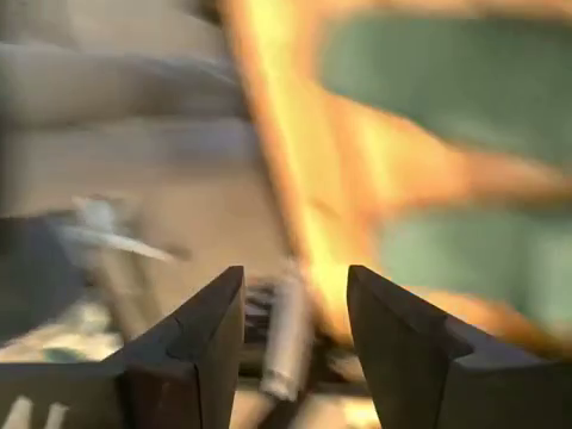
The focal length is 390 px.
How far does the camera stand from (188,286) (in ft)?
5.433

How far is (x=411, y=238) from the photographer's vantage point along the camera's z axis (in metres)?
0.418

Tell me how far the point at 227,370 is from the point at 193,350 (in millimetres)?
20

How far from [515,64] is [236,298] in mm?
331

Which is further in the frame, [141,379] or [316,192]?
[316,192]

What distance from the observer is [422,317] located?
75mm

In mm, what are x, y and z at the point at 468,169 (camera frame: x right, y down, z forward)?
(170, -42, 371)

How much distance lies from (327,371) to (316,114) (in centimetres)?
32.5

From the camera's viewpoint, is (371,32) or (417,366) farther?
(371,32)

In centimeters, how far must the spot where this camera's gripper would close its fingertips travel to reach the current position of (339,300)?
39.1

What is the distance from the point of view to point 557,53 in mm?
299

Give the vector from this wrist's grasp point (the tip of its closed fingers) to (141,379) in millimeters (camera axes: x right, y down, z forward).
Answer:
(-17, -4, -75)

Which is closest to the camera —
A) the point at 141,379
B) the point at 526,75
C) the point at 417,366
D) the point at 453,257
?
the point at 141,379

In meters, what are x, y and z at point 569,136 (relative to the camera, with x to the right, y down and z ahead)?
(0.226, -0.063, 0.322)

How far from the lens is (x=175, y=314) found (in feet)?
0.238

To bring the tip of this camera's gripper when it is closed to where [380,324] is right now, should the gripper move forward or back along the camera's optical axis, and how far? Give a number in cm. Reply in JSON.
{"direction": "back", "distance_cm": 2.6}

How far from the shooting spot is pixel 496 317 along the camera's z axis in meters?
0.406

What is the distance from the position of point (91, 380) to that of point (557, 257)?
0.419 metres

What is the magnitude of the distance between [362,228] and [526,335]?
19.2cm

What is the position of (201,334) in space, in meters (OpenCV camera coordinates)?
(-0.014, 0.020, 0.065)

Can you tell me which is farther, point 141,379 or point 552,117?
point 552,117

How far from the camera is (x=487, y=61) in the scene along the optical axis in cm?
32.4

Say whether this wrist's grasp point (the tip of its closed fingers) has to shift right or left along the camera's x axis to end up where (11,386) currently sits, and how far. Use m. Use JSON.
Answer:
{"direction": "left", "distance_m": 0.029}

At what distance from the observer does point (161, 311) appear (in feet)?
5.827

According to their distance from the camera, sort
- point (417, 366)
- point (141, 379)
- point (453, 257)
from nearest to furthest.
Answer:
point (141, 379)
point (417, 366)
point (453, 257)

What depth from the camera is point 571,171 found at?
1.090ft
